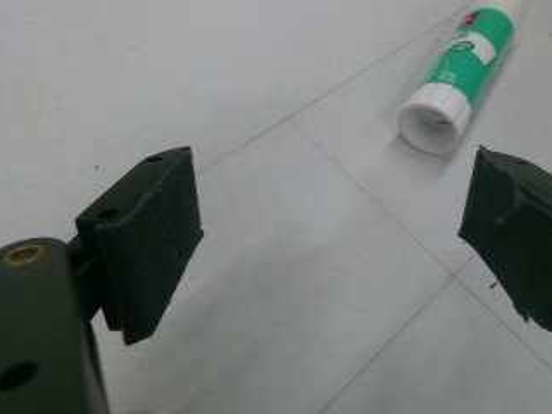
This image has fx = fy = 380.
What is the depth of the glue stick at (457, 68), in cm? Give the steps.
Actual size ≈ 2.1 cm
Opposite edges: (440, 59), (487, 84)
Size in pixels = √((487 − 440)² + (84 − 59)²) = 53 px
Distance from the camera = focal length × actual size ÷ size in pixels = 380 × 2.1 ÷ 53 = 15.1 cm
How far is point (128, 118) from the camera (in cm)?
15.9
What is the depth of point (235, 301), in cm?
12.6
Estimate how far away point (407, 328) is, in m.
0.125
